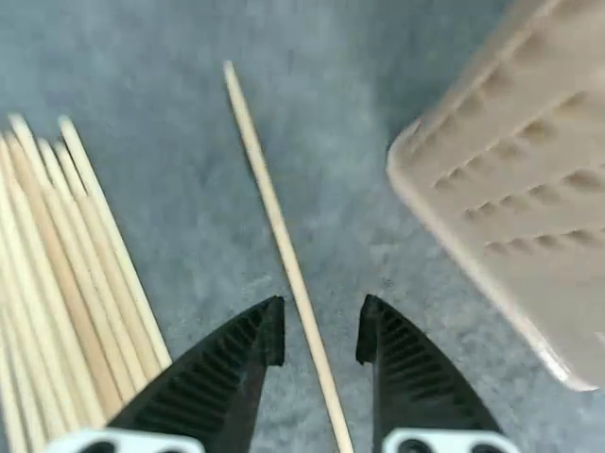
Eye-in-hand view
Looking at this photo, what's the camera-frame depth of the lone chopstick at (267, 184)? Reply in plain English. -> 189mm, roughly.
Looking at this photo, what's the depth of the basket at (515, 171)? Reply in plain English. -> 121mm, roughly.
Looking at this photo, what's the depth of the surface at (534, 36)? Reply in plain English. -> 87mm, roughly.
